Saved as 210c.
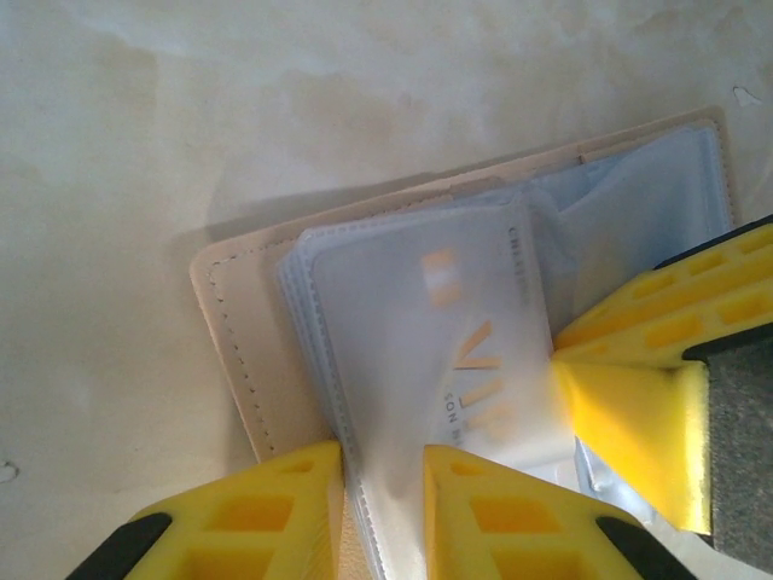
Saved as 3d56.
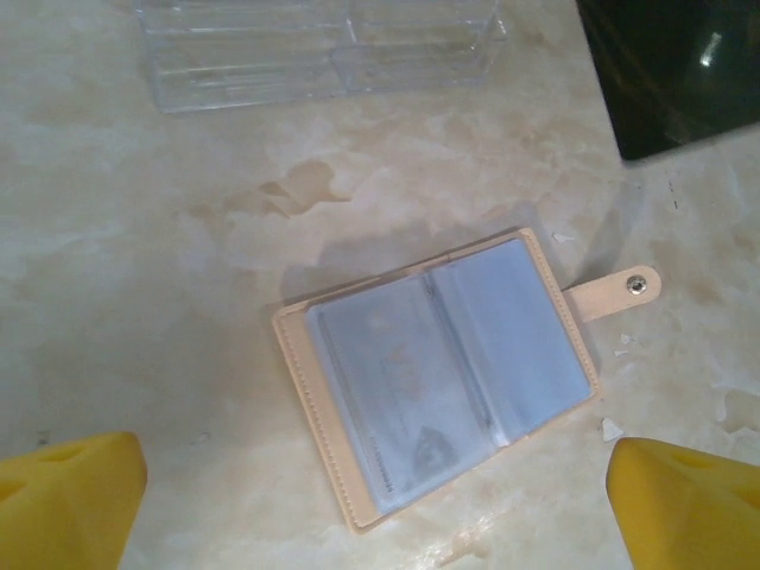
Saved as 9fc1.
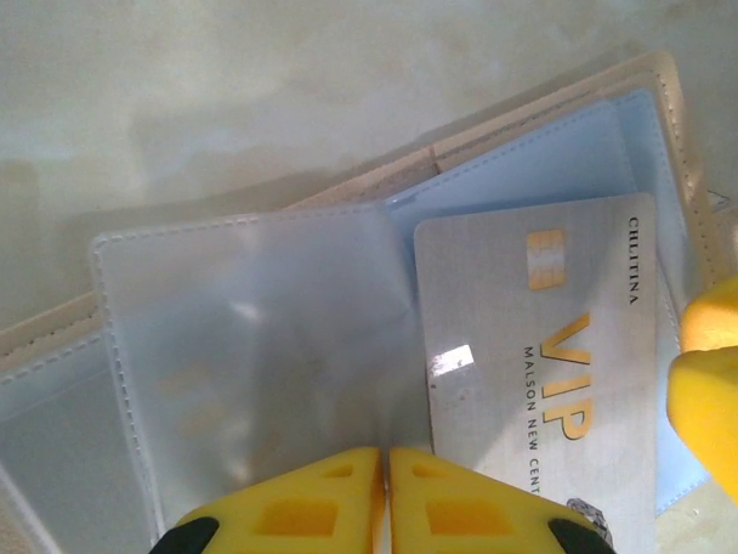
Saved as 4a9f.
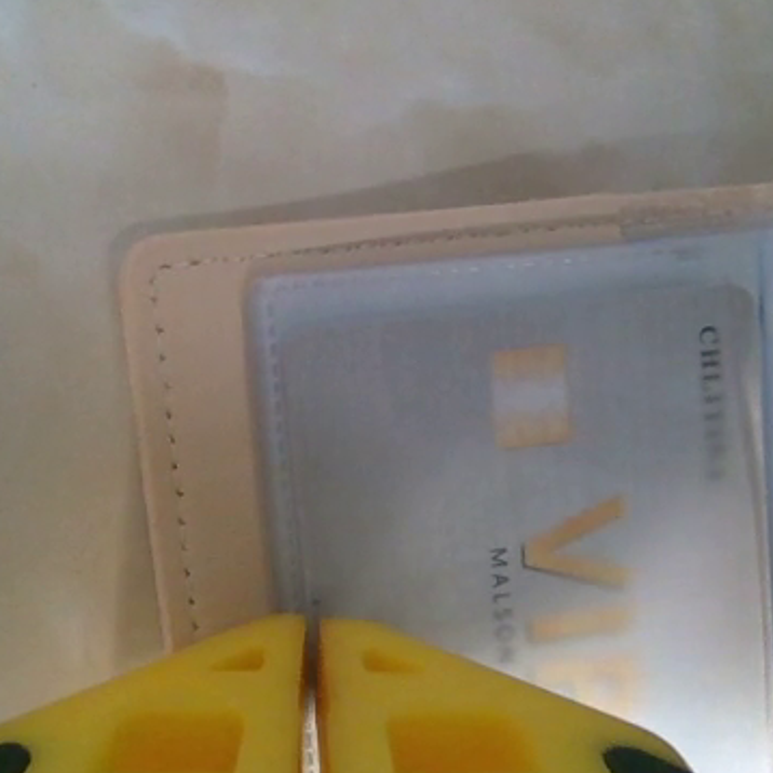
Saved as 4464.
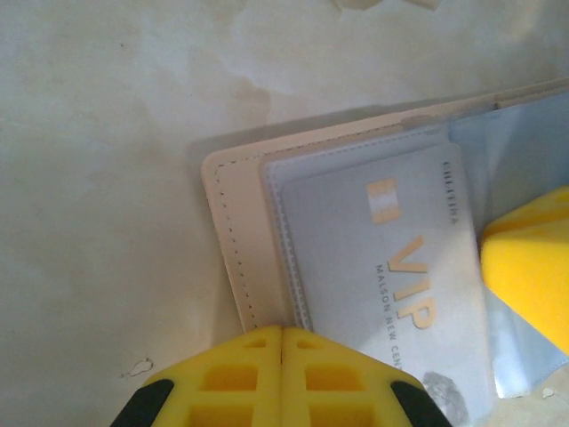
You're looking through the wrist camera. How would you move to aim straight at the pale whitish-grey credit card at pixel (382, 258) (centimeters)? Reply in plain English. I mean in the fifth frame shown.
2.8cm to the right and 2.0cm up, roughly.

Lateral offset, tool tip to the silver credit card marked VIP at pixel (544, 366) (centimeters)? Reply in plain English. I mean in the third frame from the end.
3.3cm to the right, roughly.

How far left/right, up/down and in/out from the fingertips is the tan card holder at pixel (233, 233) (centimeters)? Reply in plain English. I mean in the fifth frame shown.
Go 1.2cm to the left, 3.0cm up and 0.7cm forward.

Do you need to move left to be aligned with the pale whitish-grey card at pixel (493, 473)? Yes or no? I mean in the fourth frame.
No

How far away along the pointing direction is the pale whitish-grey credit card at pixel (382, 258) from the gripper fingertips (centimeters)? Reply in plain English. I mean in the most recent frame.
It's 1.2cm.

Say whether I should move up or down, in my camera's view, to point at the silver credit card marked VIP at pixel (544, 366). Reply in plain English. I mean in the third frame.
Up from the camera's view.

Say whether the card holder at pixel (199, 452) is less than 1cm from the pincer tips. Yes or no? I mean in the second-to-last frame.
No

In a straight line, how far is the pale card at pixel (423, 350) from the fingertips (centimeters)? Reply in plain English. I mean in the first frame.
Around 2.4cm, I'd say.

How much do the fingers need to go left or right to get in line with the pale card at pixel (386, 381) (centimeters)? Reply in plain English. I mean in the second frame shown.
Estimate: 0.5cm to the right.

